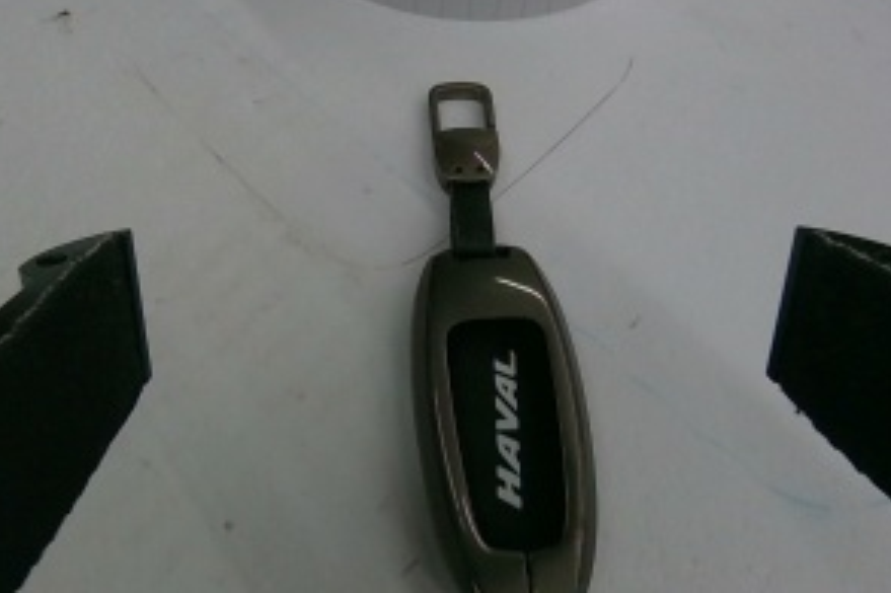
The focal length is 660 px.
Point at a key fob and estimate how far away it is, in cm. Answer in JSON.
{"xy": [500, 415], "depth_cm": 15.7}
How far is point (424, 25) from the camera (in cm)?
24.3
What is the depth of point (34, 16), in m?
0.245
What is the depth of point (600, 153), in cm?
21.4
